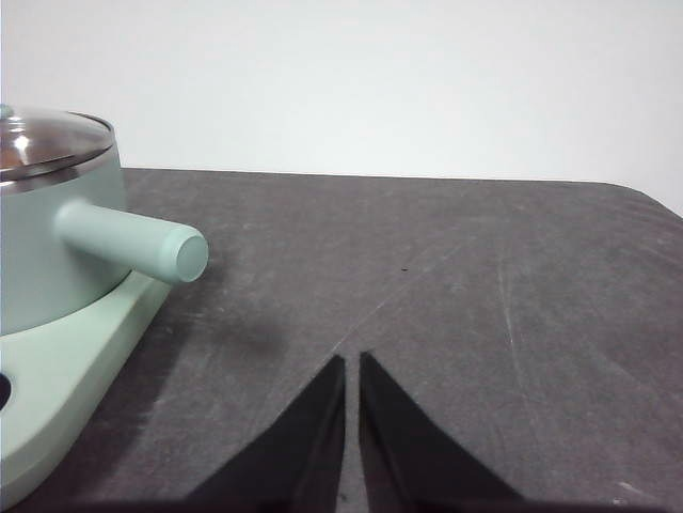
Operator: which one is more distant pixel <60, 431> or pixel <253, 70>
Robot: My answer is pixel <253, 70>.
